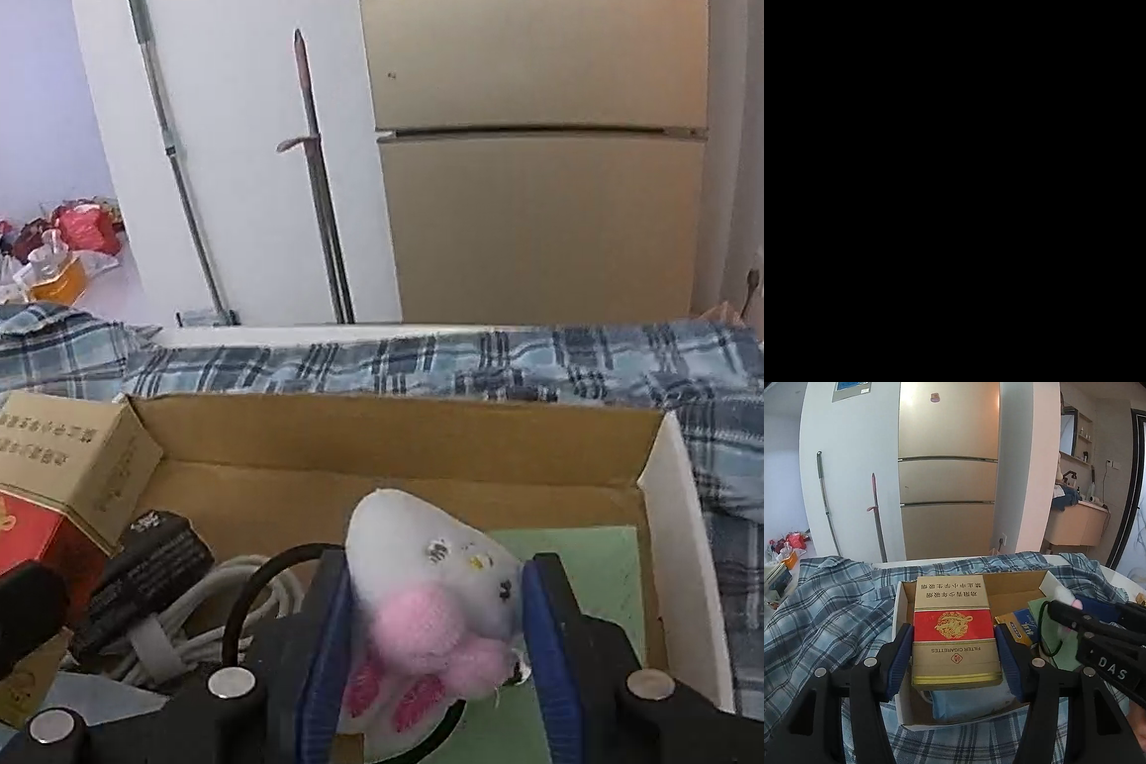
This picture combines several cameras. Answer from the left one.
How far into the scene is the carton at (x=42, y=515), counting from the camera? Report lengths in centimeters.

13.1 centimeters

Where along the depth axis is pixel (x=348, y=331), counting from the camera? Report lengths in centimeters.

38.0 centimeters

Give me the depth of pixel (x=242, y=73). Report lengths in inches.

53.7 inches

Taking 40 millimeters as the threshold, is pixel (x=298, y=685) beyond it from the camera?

yes

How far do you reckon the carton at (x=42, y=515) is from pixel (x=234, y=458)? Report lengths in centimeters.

14.4 centimeters

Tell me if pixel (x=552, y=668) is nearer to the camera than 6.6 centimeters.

no

